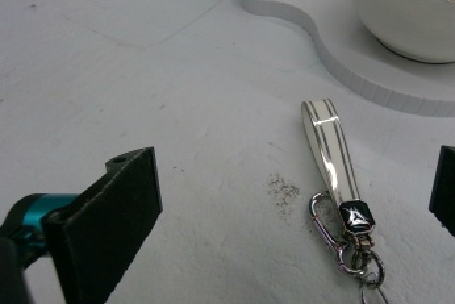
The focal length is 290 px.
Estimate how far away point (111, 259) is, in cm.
6.7
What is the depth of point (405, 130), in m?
0.186
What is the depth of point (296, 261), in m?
0.140
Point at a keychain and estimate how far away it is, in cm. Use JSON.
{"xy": [321, 121], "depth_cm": 16.6}
